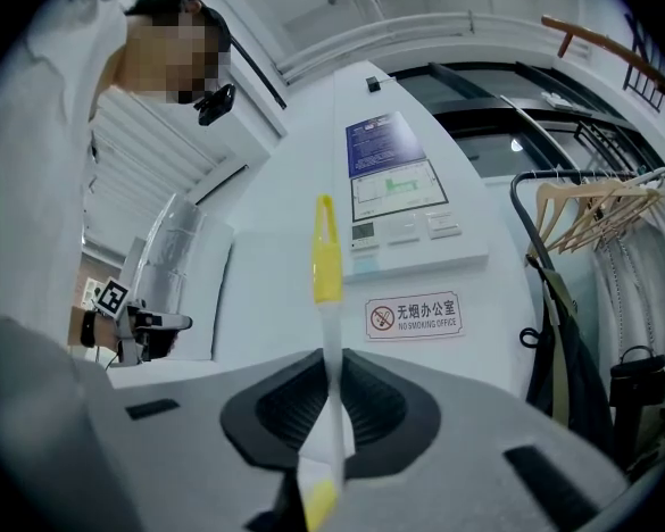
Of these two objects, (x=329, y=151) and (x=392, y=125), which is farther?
(x=329, y=151)

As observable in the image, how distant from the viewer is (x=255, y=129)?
1000 millimetres

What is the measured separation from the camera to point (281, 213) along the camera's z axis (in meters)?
0.796

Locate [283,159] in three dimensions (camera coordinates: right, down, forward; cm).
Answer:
(-33.0, -71.9, 102.7)

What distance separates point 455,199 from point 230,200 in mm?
1400

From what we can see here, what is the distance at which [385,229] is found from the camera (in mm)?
483

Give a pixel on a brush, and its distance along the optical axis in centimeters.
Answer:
[324,263], 10.3 centimeters

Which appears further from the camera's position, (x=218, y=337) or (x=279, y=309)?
(x=218, y=337)

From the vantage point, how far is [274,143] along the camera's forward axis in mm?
1206

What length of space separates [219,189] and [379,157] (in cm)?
157.2

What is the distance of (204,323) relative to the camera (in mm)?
634

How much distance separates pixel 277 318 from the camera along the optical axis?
580mm

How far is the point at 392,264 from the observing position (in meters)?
0.441

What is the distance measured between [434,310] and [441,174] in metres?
0.434

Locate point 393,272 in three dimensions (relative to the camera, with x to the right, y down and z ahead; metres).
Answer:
(0.167, 0.017, 0.450)

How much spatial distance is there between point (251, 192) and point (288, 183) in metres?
0.334

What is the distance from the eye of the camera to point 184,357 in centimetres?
51.8
